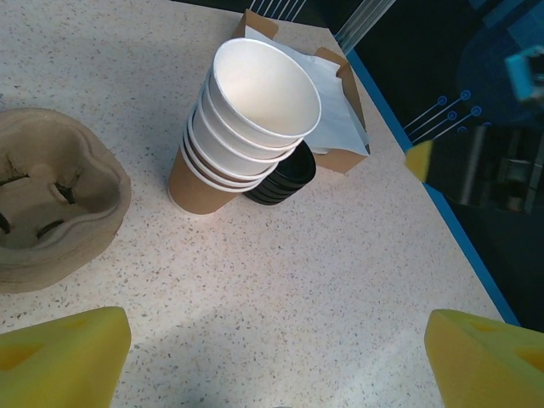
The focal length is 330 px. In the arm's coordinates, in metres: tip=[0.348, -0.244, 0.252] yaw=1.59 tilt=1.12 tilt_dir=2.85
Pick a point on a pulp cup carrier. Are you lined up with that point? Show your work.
Pulp cup carrier: at (51, 204)
Spot straight below the gripper: (123, 376)
Error right in the picture ≈ -0.087 m
Error up in the picture ≈ 0.108 m
Picture right, in the arm's axes = (cos(yaw), sin(yaw)) = (cos(1.59), sin(1.59)) = (-0.019, 1.000)
Picture up, in the arm's axes = (-sin(yaw), cos(yaw)) = (-1.000, -0.019)
Move = error right × picture right + error up × picture up = -0.087 × (-0.019, 1.000) + 0.108 × (-1.000, -0.019) = (-0.106, -0.089) m
Target = tip + move = (0.348, -0.244) + (-0.106, -0.089) = (0.242, -0.333) m
Length of the move = √((-0.106)² + (-0.089)²) = 0.138 m
Lined up (within 0.02 m)? 0.138 ≥ 0.02, so no
